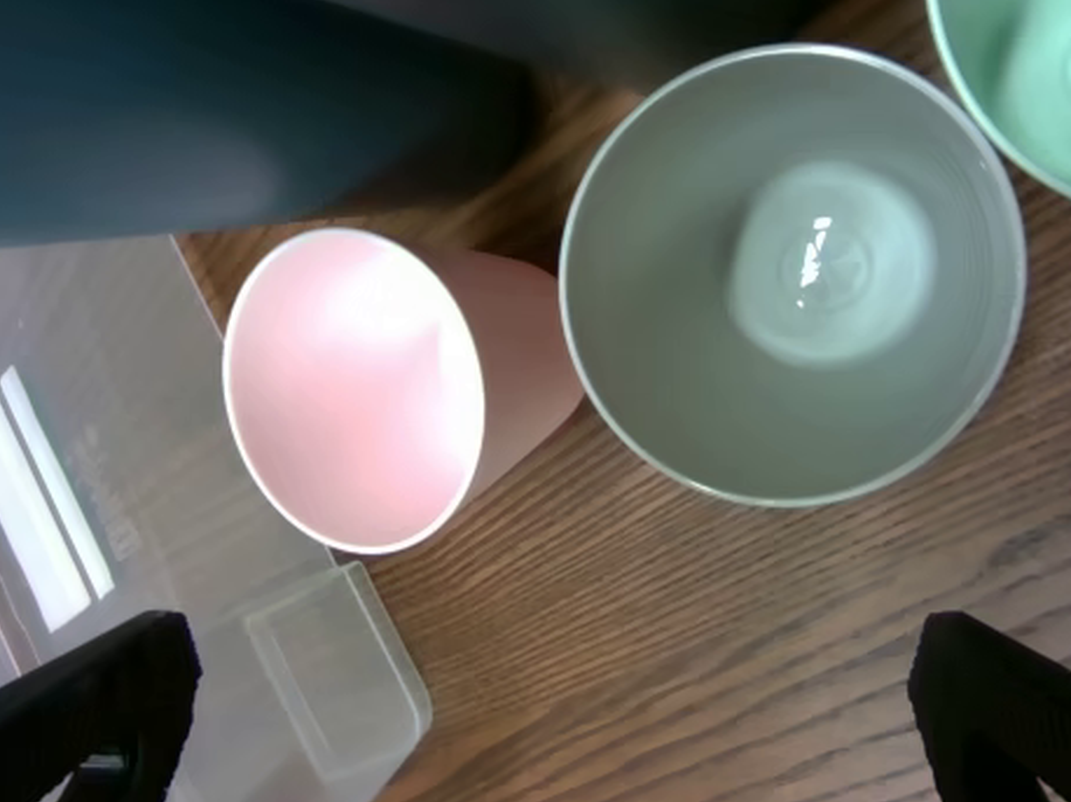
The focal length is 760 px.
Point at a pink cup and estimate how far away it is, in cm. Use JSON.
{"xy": [401, 382], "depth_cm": 22.3}
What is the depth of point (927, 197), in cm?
17.7
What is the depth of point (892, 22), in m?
0.18
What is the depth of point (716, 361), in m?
0.19
